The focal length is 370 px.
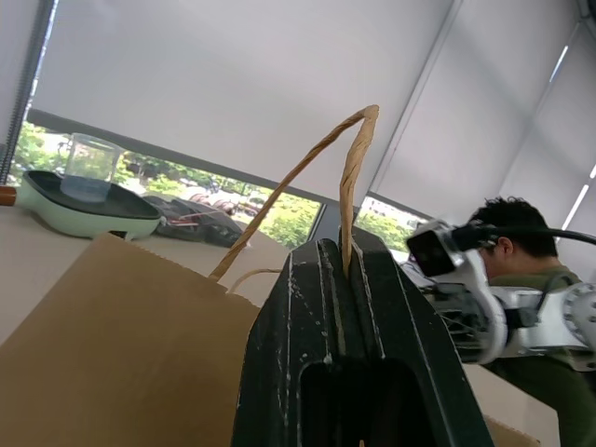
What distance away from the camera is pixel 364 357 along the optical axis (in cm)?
5.8

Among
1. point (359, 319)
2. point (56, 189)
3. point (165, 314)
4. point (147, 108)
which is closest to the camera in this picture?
point (359, 319)

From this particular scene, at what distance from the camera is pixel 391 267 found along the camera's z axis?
0.071 meters

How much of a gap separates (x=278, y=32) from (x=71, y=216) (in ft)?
2.371

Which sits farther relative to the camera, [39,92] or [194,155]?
[194,155]

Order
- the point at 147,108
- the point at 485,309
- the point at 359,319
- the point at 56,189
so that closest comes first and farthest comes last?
the point at 359,319
the point at 485,309
the point at 56,189
the point at 147,108

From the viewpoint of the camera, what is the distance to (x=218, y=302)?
11.7 cm

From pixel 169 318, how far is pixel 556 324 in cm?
31.6

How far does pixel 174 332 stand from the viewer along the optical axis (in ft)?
0.349

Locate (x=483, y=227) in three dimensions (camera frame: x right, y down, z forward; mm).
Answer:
(146, 2, 287)

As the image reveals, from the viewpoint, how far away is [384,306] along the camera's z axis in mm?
63

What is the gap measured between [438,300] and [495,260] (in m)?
0.817

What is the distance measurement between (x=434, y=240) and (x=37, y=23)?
2.323 ft

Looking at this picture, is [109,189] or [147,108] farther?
[147,108]

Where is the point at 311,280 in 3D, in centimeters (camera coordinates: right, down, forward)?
(0.3, 1.0, 6.9)

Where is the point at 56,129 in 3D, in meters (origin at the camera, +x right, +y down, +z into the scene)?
(-0.451, -0.179, 0.680)

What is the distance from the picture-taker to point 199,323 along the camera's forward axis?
0.361 feet

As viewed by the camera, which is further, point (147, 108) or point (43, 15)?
point (147, 108)

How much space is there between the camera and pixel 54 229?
1.619 ft

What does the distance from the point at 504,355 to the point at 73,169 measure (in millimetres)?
592

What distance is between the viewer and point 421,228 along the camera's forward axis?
30.9 cm

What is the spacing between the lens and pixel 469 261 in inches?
11.21
